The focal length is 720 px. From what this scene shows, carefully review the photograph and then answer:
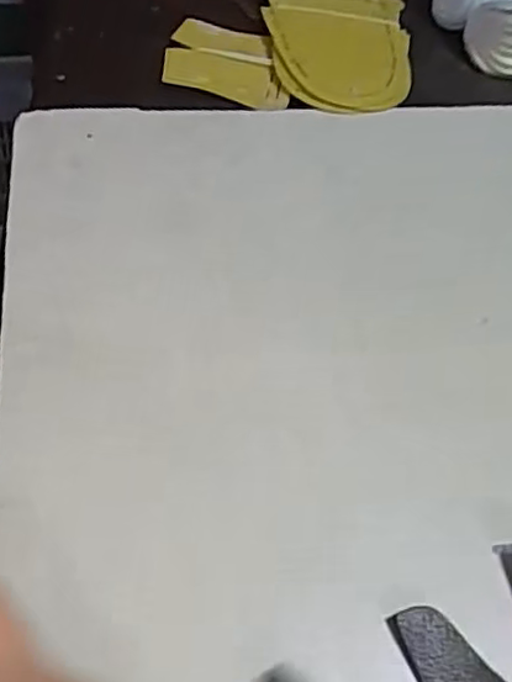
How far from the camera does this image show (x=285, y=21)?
1.682 ft

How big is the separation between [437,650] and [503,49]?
16.43 inches

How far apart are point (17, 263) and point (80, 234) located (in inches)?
1.47

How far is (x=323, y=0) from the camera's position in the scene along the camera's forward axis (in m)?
0.538

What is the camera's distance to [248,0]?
0.538 meters

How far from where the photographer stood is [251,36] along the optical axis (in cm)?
50.7

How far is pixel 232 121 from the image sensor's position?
1.474 ft

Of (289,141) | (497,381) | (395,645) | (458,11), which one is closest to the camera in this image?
(395,645)

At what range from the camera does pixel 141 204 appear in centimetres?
39.7

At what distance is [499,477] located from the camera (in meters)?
0.313

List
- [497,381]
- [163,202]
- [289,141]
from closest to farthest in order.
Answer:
[497,381] → [163,202] → [289,141]

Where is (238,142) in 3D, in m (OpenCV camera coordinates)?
(-0.011, -0.120, 0.440)

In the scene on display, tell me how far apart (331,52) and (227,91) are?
3.07 inches

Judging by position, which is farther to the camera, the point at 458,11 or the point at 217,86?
the point at 458,11

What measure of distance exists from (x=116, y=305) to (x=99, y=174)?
93 mm

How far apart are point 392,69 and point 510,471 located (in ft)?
0.994

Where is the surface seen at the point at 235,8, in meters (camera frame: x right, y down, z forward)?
(-0.016, -0.244, 0.531)

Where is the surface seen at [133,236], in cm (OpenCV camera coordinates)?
(-6.5, -5.6, 38.4)

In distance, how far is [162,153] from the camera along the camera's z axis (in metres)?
0.423

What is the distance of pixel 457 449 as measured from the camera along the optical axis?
0.315 m

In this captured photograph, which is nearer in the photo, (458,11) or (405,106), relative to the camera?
(405,106)

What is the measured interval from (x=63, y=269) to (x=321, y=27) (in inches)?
10.83

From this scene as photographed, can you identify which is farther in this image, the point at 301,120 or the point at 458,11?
the point at 458,11
